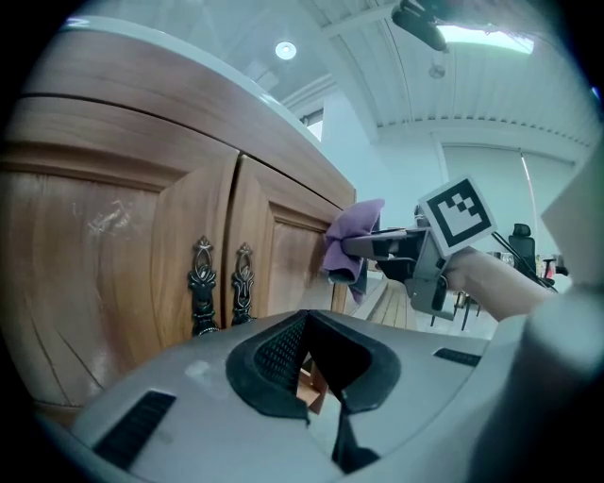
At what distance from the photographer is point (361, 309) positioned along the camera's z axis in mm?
914

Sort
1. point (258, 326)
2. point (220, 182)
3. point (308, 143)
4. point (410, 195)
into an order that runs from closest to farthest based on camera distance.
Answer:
1. point (258, 326)
2. point (220, 182)
3. point (308, 143)
4. point (410, 195)

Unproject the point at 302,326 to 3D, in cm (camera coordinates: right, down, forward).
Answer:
(-0.1, 6.1, 9.2)

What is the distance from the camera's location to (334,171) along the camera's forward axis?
0.797 ft

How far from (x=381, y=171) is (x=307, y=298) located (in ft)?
8.739

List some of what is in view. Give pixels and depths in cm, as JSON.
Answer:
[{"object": "cloth", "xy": [338, 253], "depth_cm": 21.2}, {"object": "handles", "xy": [202, 282], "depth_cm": 9.0}]

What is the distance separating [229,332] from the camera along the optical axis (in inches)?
2.70

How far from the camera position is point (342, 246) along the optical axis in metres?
0.211

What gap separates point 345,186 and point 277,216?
19.7 centimetres

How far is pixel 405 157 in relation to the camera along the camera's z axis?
188.1 cm

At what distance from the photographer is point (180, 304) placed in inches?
3.12

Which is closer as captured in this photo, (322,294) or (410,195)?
(322,294)

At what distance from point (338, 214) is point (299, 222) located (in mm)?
107

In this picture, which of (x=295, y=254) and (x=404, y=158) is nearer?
(x=295, y=254)

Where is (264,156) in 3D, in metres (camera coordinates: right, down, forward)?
(-0.040, -0.085, 0.128)

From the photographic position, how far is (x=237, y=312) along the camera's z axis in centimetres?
11.3

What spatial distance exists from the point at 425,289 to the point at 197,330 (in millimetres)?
229

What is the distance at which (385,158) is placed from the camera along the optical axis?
208.5cm
